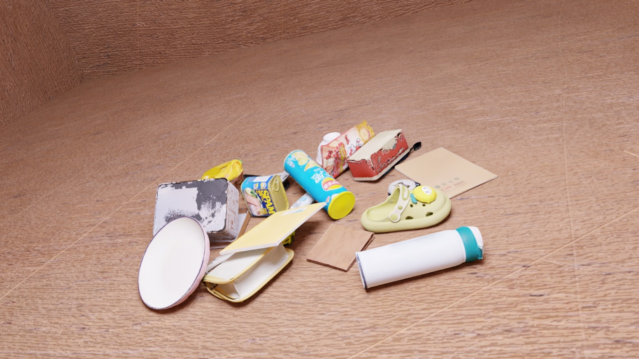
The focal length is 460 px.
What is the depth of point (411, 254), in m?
0.780
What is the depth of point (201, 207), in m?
1.002
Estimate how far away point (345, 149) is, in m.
1.159
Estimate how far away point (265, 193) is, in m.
1.068
